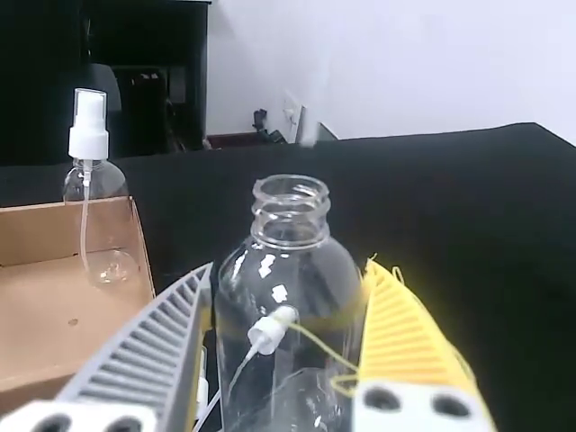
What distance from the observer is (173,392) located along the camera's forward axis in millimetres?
83

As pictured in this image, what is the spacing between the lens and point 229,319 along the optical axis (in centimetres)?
12.3

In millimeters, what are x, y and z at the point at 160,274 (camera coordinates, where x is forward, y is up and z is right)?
(453, -64, -143)

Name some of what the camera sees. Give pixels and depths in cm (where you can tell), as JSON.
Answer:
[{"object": "tube", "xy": [271, 328], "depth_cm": 11.6}, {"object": "uncapped clear bottle", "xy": [290, 211]}]

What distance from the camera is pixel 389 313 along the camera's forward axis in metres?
0.110

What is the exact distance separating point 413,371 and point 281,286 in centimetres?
4.3

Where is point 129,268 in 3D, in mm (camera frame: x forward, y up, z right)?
(423, -53, -166)

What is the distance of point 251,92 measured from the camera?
199.9cm

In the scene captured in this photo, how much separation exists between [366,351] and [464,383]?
23 mm

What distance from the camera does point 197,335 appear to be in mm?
106

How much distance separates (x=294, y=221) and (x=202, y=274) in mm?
35

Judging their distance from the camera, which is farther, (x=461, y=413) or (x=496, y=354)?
(x=496, y=354)

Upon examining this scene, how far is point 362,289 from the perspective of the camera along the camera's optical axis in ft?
0.412

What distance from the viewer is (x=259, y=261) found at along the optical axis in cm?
12.2

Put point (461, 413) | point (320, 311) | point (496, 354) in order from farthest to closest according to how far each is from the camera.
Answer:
point (496, 354)
point (320, 311)
point (461, 413)

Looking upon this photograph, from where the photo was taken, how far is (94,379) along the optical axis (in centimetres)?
8.5

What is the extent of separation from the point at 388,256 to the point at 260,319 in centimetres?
38.1

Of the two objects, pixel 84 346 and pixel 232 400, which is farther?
pixel 84 346
